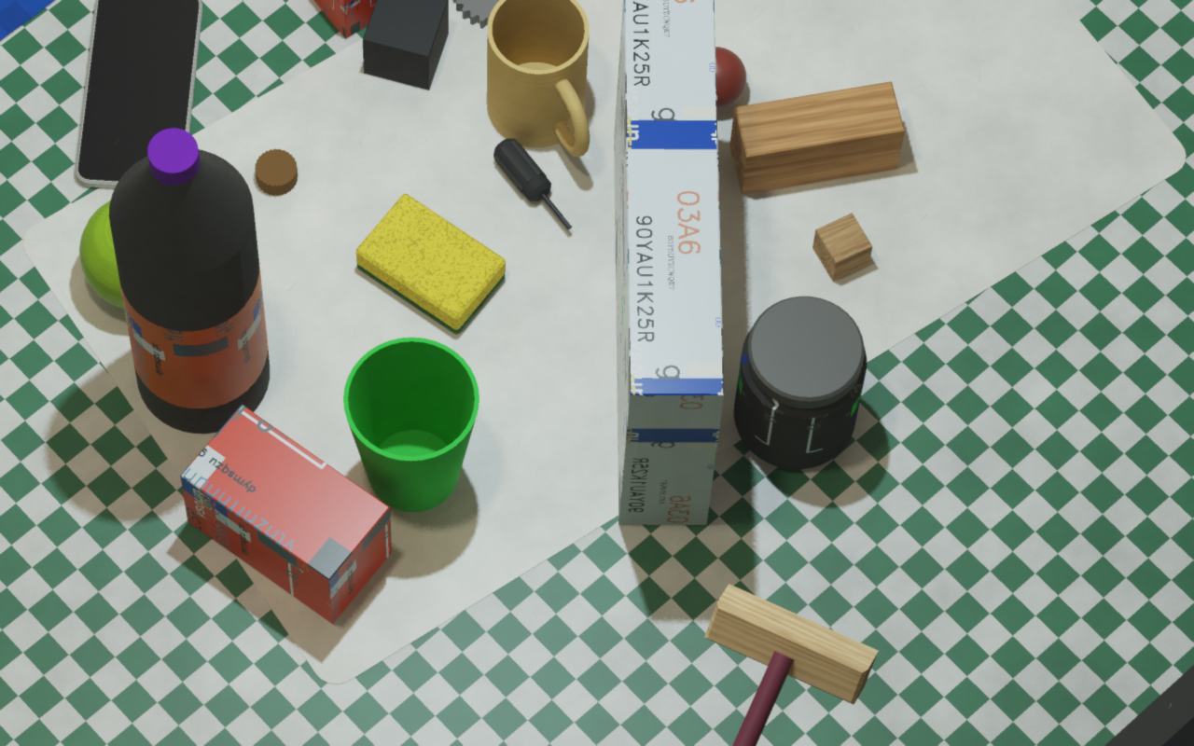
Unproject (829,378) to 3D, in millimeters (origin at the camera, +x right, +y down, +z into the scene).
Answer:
(147, 3, 2615)

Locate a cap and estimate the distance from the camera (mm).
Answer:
(276, 172), 2771 mm

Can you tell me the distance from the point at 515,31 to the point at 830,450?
0.36 m

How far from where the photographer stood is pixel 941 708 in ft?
8.65

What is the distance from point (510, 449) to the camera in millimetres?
2705

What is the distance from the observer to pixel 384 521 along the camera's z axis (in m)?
2.61

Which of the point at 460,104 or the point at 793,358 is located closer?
the point at 793,358

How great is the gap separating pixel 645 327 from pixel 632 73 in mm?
178

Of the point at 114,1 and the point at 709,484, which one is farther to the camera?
the point at 114,1

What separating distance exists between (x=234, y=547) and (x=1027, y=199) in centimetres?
58.9

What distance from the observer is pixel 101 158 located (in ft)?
9.12

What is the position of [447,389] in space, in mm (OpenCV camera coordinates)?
(-96, 10, 2647)

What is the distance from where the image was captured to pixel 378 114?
2.81m

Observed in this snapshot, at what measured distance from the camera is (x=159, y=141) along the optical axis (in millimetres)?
2443

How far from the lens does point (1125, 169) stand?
2807 millimetres

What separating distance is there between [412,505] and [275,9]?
0.39 meters

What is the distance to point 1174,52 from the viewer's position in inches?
112.09

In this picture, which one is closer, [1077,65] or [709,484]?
[709,484]

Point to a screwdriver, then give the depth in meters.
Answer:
(525, 173), 2.769 meters
